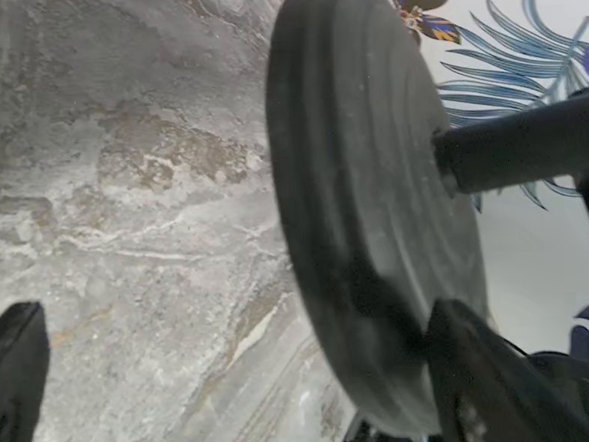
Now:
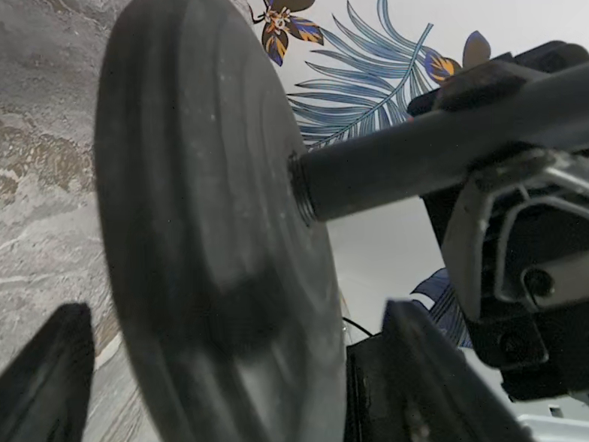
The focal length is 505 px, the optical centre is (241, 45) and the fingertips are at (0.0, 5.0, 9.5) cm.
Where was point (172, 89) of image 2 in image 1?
[327, 61]
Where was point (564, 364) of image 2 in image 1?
out of view
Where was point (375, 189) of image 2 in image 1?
[521, 165]
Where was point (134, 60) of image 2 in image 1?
[297, 37]
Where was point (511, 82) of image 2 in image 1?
out of view
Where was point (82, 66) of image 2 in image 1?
[223, 67]
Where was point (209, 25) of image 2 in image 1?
[359, 11]
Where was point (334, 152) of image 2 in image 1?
[479, 129]
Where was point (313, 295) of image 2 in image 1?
[452, 254]
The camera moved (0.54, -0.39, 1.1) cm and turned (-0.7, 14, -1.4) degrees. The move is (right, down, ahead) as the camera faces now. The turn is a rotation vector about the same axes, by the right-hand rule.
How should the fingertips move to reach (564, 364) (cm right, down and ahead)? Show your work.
Match in image 1: out of view, so can't triangulate
Depth by eye ≈ 16.7 cm
Right of the camera ≈ 10.7 cm
Down from the camera ≈ 9.9 cm
From the fingertips = (right, down, depth) - fingertips = (10.7, 9.9, 16.7) - (0.0, 5.0, 9.5) = (10.7, 4.9, 7.2) cm
Between the fingers? no
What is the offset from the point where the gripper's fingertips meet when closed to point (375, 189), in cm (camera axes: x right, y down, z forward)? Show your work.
Match in image 1: (521, 165)
Lens distortion: small, but non-square pixels can throw off triangulation
Depth by eye ≈ 11.8 cm
Right of the camera ≈ 3.1 cm
Down from the camera ≈ 3.1 cm
From the fingertips = (right, down, depth) - fingertips = (3.1, 3.1, 11.8) - (0.0, 5.0, 9.5) = (3.1, -1.9, 2.3) cm
Between the fingers? no
